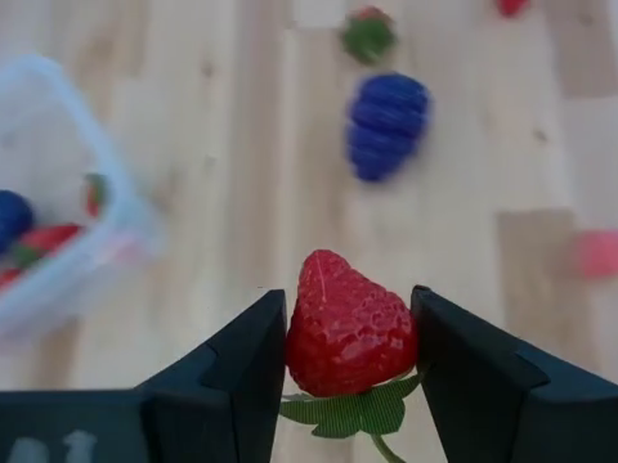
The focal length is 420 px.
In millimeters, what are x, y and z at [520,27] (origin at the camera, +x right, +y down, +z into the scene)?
(147, -142, 289)

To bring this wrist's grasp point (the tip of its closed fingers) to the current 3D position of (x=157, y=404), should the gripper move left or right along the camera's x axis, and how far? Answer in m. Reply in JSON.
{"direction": "left", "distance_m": 0.023}

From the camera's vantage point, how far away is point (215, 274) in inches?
10.55

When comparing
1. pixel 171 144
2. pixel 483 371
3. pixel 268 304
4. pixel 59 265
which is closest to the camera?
pixel 483 371

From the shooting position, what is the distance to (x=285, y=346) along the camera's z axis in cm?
9.4

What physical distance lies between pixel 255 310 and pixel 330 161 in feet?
0.659

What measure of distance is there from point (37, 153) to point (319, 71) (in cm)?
21.9

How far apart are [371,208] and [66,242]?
19.5cm

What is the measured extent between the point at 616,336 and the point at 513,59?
7.33 inches

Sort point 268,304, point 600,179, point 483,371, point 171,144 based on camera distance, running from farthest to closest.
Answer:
point 171,144, point 600,179, point 268,304, point 483,371

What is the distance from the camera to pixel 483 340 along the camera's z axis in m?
0.074

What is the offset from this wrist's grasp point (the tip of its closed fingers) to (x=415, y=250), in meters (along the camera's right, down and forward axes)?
(0.055, -0.009, 0.148)

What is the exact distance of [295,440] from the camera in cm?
23.6

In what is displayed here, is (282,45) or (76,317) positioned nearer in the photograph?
(76,317)

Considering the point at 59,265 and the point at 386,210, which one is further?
the point at 386,210

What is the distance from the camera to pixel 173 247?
0.277m

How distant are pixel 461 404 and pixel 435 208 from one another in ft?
0.653

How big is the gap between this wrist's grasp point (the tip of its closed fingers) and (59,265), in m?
0.146

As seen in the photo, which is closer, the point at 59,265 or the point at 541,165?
the point at 59,265

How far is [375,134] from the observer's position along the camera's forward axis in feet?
0.800

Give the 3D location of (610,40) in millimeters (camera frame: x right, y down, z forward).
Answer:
(202, -128, 278)

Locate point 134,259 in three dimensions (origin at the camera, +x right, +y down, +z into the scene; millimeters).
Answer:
(-116, 18, 276)

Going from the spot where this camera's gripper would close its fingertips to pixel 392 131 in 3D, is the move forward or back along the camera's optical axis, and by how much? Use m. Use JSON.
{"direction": "forward", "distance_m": 0.130}

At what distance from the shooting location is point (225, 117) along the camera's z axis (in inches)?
11.75

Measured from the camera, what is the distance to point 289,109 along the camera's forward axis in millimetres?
294

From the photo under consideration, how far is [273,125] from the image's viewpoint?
29.2 cm

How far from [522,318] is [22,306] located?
0.262 m
